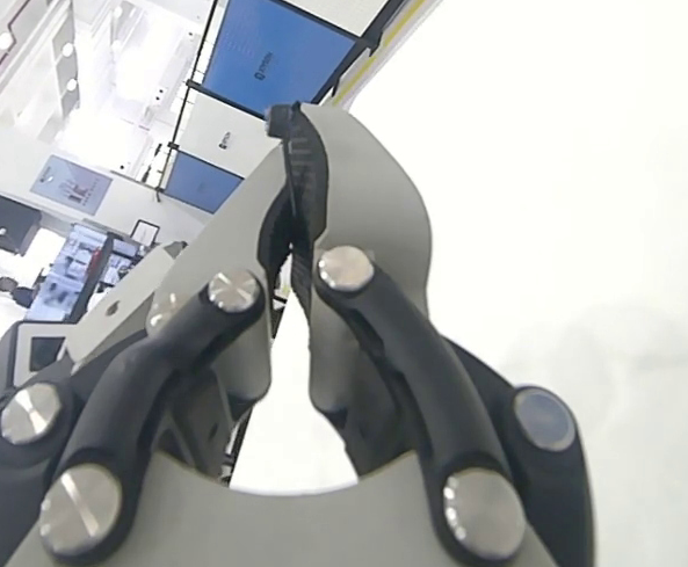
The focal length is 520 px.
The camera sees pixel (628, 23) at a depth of 240 mm.
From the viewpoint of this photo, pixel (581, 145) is 253 mm away.
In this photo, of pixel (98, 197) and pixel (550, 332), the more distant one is pixel (98, 197).
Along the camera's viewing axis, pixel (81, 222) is 3882 mm out.
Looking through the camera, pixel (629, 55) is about 236 mm away.
